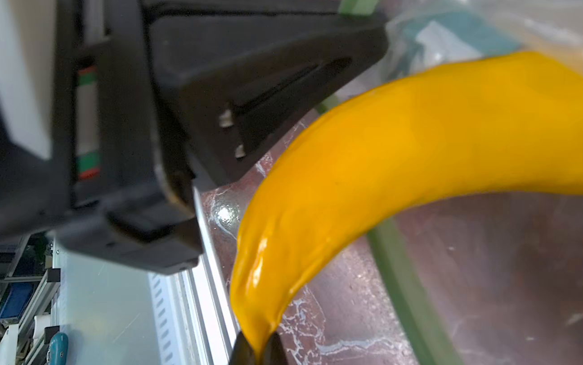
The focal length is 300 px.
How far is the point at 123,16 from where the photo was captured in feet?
0.250

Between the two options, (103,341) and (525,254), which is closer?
(525,254)

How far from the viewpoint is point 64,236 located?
2.35 inches

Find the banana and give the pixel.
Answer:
(441,140)

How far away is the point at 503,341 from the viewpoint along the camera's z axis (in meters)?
0.155

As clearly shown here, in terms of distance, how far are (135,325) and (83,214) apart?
0.385 meters

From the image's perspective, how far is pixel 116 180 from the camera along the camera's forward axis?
0.199ft

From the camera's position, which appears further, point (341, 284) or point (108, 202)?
point (341, 284)

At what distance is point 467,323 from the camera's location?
0.164 m

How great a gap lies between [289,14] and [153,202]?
0.219ft

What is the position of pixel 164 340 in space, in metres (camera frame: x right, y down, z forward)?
(-0.142, 0.161, 0.326)

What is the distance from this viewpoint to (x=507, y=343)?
15.4 centimetres

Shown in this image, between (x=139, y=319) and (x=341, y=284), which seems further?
(x=139, y=319)

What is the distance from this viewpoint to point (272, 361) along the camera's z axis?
81 mm

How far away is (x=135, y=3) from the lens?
77 mm

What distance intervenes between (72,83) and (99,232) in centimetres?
3.8

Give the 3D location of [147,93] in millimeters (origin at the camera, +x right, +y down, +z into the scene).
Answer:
(-34, -19, 67)

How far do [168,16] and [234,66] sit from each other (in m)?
0.024
